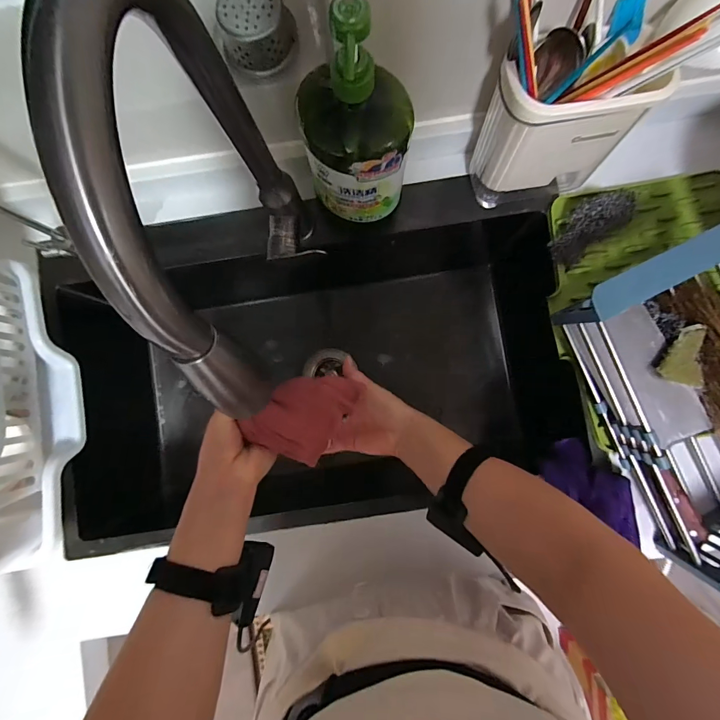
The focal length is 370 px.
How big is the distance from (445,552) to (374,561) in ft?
0.45

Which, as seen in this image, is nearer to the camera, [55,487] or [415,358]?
[55,487]

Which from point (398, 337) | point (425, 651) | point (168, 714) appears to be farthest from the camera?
point (398, 337)

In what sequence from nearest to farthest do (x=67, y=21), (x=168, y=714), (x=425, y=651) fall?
1. (x=67, y=21)
2. (x=168, y=714)
3. (x=425, y=651)

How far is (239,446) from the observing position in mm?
379

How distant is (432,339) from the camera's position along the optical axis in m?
0.72

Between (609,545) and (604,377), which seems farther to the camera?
(604,377)

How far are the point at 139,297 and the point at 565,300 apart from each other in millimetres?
524

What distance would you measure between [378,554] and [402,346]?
1.269 feet

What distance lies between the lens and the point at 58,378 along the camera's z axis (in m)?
0.52

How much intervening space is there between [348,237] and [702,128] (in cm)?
66.3

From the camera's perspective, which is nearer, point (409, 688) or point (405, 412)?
point (409, 688)

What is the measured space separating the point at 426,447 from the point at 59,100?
39.5cm

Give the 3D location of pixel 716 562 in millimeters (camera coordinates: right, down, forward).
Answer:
(412, 234, 430)

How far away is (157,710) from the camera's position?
0.26 m

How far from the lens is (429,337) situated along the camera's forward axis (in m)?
0.73

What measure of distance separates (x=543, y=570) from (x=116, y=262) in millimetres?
353

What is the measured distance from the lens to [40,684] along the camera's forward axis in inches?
20.22

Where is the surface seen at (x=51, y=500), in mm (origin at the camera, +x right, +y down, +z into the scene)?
(-393, 179, 474)

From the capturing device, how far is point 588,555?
28.1 centimetres

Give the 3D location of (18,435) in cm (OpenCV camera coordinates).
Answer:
(-43.2, 9.6, 47.0)

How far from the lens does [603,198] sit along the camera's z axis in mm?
494

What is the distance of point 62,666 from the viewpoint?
52.0 cm
